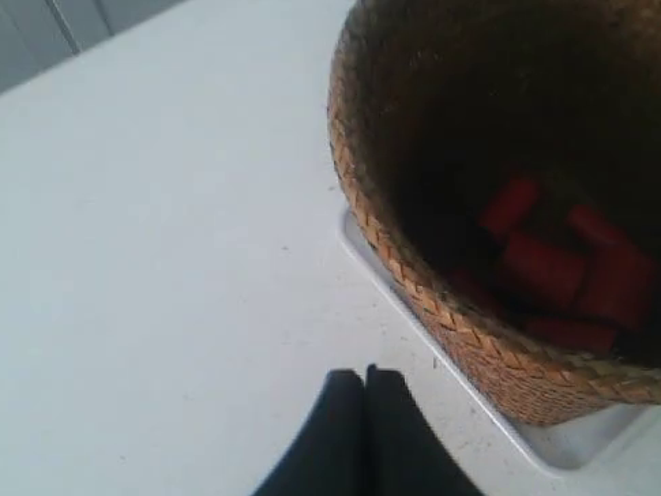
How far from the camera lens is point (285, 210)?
56.4 centimetres

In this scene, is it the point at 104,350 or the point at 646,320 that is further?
the point at 104,350

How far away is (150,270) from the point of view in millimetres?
545

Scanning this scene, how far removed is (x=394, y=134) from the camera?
37.2 cm

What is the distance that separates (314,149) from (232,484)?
286 millimetres

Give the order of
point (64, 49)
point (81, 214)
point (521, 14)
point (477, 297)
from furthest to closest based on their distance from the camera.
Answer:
point (64, 49)
point (81, 214)
point (477, 297)
point (521, 14)

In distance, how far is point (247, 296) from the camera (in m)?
0.528

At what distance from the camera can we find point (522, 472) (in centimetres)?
44.7

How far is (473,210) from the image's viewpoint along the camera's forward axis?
49.0cm

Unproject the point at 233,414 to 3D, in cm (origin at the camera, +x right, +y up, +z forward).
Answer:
(-6.9, -11.9, 48.3)

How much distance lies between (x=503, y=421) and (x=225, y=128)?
34.7 cm

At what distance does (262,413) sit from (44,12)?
0.417 metres

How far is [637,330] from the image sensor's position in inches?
16.25

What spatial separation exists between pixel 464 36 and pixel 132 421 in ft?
1.125

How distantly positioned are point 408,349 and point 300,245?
4.85 inches

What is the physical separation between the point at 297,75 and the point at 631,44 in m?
0.329

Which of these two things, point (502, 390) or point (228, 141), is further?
point (228, 141)

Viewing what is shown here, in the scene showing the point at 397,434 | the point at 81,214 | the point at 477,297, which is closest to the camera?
the point at 397,434

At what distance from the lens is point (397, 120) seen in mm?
372

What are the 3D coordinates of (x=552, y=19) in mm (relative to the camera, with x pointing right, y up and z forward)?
(130, 133, 388)

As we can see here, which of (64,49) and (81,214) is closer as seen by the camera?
(81,214)

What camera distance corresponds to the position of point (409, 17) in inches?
13.30

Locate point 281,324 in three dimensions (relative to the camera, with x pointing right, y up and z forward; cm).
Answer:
(-3.7, -5.9, 51.4)
